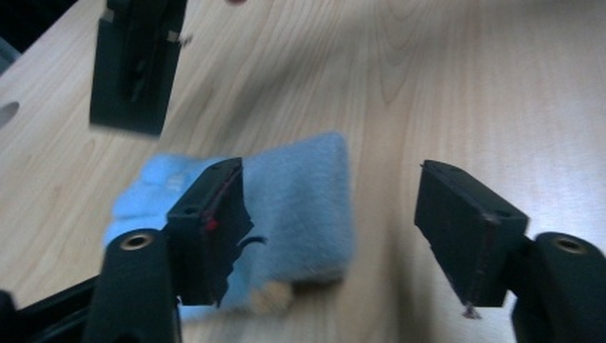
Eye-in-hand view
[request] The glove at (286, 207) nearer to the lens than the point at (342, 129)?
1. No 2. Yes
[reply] 2.
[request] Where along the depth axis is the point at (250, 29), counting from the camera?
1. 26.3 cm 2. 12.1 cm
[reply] 1.
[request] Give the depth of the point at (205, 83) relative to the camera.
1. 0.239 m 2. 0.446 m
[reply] 1.
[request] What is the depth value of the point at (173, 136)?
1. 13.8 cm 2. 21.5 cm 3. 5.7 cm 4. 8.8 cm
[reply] 2.
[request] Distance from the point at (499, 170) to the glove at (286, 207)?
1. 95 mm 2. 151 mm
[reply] 1.
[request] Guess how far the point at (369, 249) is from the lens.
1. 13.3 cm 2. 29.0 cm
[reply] 1.
